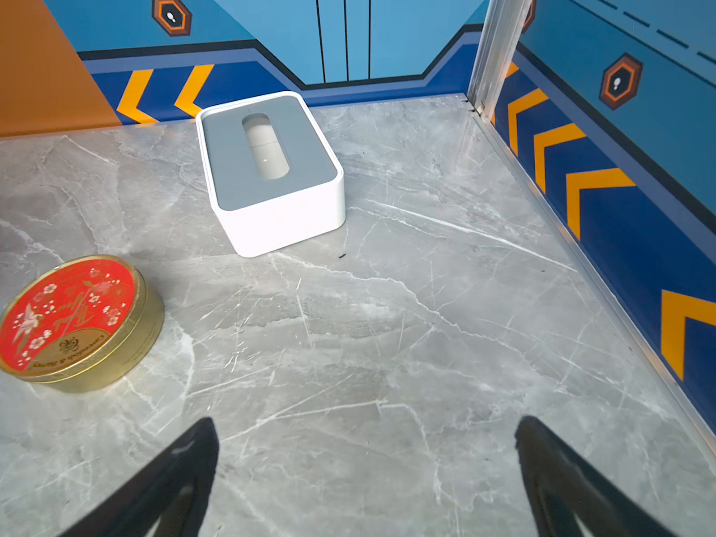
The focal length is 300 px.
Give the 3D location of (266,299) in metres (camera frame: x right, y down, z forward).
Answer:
(-0.085, 0.027, 0.287)

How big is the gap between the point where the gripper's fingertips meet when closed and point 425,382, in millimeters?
161

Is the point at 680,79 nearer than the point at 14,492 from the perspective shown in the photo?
No

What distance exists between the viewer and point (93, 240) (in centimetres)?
33.0

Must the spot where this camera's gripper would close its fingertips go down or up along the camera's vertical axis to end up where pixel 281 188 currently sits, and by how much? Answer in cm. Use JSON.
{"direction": "up", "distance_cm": 11.7}

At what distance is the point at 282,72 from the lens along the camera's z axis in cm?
45.8

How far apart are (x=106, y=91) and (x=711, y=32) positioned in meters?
0.68

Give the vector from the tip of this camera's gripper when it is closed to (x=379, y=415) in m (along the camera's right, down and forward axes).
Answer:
(0.014, 0.056, 0.136)

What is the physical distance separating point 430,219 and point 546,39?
0.28m

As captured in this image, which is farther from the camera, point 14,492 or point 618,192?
point 618,192

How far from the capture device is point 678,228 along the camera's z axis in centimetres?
26.3

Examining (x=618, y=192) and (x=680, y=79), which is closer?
(x=680, y=79)

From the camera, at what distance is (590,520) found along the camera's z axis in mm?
64

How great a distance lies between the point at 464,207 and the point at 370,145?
0.513 ft

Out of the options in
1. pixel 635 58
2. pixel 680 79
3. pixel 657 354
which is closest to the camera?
pixel 680 79

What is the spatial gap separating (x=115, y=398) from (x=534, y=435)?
0.29 m

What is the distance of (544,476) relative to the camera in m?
0.08

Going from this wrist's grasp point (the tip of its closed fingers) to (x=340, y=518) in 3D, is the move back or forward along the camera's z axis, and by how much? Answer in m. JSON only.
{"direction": "forward", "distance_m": 0.105}

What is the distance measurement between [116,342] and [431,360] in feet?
0.80

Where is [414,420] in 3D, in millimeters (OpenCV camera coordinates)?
(43, 107, 229)

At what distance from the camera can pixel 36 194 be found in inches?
14.52

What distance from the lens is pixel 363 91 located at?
49.6cm

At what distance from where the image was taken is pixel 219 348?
263 millimetres

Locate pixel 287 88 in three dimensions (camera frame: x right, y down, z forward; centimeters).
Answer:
(-11.2, -26.8, 47.6)

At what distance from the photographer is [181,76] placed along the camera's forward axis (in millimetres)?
442

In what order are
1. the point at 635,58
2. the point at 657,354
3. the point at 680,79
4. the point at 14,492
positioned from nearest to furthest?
the point at 14,492, the point at 680,79, the point at 635,58, the point at 657,354

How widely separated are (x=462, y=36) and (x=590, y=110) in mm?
237
